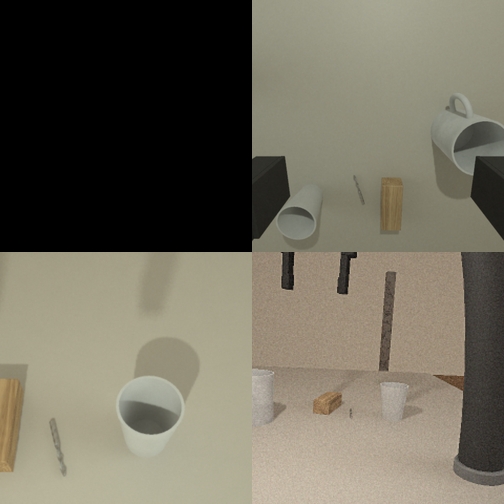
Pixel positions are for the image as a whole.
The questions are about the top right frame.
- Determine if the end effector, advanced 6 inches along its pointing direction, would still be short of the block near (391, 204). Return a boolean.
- true
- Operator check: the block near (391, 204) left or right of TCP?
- right
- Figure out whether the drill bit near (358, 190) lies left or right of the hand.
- left
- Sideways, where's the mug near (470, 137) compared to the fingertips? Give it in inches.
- right 7.4 inches
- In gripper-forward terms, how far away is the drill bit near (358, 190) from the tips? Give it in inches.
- ~10.9 inches
